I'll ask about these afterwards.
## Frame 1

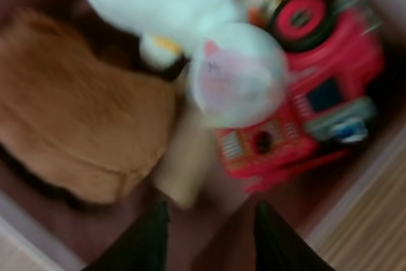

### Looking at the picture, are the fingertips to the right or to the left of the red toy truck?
Left

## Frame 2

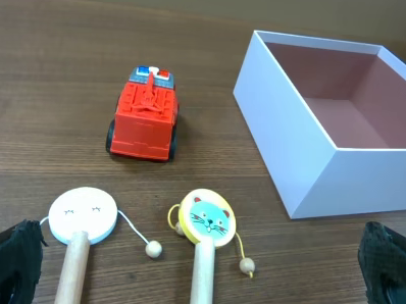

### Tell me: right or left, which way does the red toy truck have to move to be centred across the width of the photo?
Right

